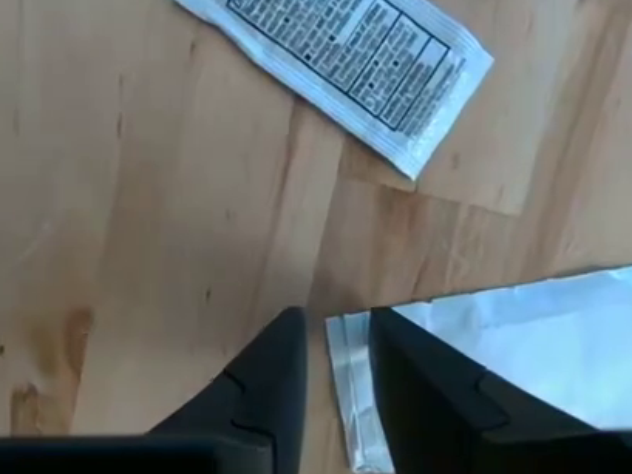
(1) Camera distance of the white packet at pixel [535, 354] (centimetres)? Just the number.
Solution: 12.6
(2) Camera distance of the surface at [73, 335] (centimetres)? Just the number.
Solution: 10.0
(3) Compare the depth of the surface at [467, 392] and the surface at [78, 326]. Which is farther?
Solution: surface at [78, 326]
